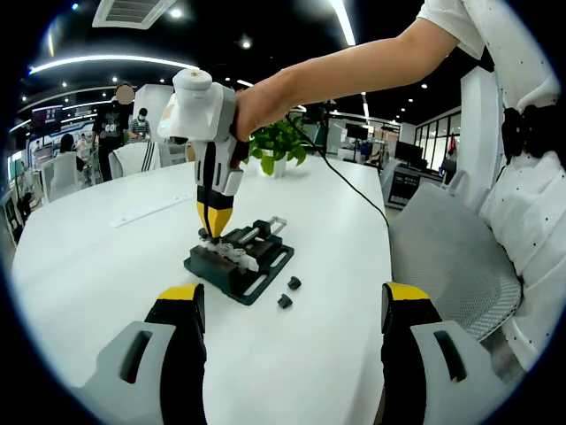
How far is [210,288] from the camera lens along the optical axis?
234 millimetres

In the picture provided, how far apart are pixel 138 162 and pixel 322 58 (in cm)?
114.2

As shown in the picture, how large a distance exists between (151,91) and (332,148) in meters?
6.116

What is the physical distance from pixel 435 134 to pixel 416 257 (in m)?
6.282

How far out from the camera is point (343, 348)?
0.163 meters

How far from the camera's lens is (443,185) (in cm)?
198.5

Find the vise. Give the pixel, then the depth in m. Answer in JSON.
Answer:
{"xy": [240, 264], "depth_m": 0.239}

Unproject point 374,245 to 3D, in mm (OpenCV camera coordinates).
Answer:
(194, 92, 386)

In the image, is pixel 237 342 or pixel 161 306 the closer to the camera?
pixel 161 306

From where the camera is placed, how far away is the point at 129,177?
0.717m

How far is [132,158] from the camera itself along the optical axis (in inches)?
30.67

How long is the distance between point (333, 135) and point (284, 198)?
574.4cm

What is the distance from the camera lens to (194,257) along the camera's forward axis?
9.38 inches

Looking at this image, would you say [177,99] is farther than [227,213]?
No

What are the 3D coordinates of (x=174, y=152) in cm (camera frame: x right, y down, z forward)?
(-190.1, -86.7, 260.1)

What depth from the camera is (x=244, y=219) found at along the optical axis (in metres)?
0.453

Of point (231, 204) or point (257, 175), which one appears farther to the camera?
point (257, 175)

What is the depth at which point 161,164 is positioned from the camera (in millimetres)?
971
